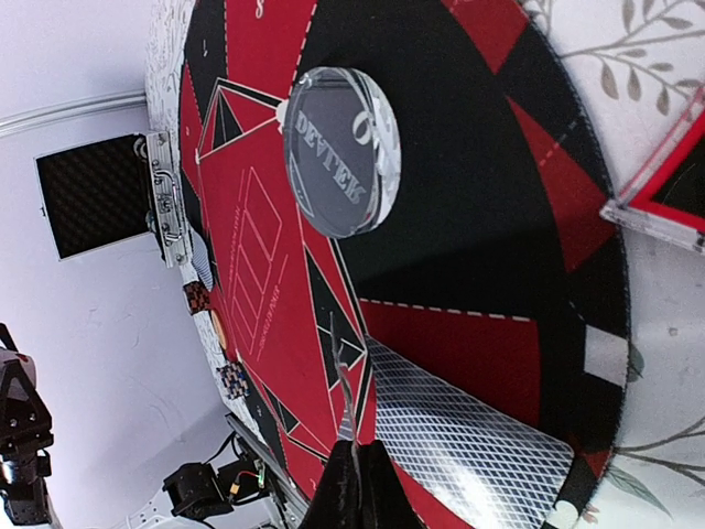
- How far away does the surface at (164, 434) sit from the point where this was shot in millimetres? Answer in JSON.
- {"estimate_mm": 657}
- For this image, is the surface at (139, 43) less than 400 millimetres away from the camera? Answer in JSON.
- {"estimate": false}
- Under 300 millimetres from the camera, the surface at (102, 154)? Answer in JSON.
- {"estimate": false}
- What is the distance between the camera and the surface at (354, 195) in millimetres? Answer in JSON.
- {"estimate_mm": 117}
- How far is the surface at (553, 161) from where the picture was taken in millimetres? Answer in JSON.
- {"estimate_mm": 69}
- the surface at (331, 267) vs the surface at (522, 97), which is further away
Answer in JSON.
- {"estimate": "surface at (331, 267)"}
